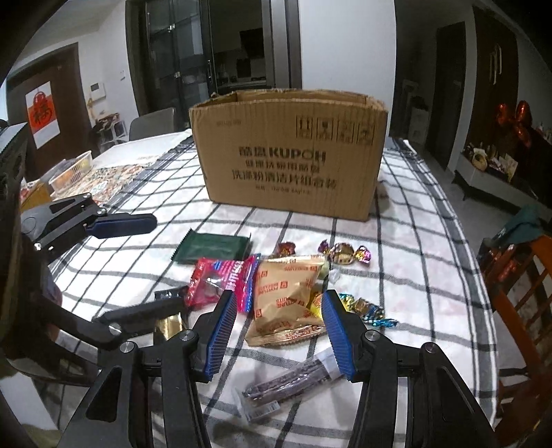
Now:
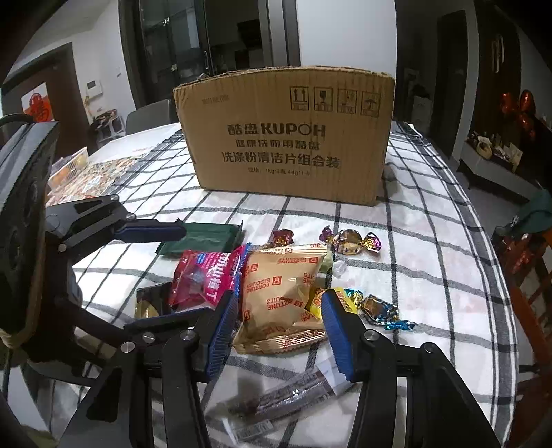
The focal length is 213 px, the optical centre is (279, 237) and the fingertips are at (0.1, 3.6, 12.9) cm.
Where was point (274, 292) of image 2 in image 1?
[282, 293]
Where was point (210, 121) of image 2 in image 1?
[223, 142]
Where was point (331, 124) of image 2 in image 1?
[330, 150]
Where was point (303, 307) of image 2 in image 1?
[305, 306]
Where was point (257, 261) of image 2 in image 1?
[266, 268]
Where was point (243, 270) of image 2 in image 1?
[254, 276]
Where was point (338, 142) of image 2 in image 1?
[336, 166]
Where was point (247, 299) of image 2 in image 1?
[258, 300]
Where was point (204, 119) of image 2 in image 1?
[217, 140]
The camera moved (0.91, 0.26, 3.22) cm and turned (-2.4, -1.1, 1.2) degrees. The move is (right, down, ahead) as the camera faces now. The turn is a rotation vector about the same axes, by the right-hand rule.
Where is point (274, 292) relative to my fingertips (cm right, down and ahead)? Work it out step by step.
Match in image 1: (282, 293)
Lens distortion: small
With the camera's turn undone = (282, 293) rotated by (2.4, 1.1, -1.2) degrees = (287, 283)
Parallax in x = 287 − 274 = 13 px
Pixels from centre = 287 − 279 = 8 px
Depth = (focal length × move right − pixels from centre × move ahead) / parallax = (213 × 0.91 − 8 × 3.22) / 13 = (193.83 − 25.76) / 13 = 168.07 / 13 = 12.9 cm
Right of the camera = (x − centre x) × depth / focal length = (274 − 279) × 12.9 / 213 = -0.3 cm
Down from the camera = (y − centre y) × depth / focal length = (292 − 237) × 12.9 / 213 = 3.3 cm
Offset = (right, down, depth) − fingertips = (-0.3, 3.3, 12.9) − (0.1, 3.6, 12.9) = (-0.4, -0.3, 0.0) cm
If I closed now, would that point be between the fingertips? yes
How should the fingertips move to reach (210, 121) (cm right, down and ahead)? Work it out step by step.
Match in image 1: (223, 142)
Lens distortion: too large to triangulate
Estimated depth ≈ 20.0 cm
Right of the camera ≈ -7.5 cm
Down from the camera ≈ -12.7 cm
Offset = (right, down, depth) − fingertips = (-7.5, -12.7, 20.0) − (0.1, 3.6, 12.9) = (-7.6, -16.3, 7.1) cm
If I closed now, would that point be between the fingertips? no
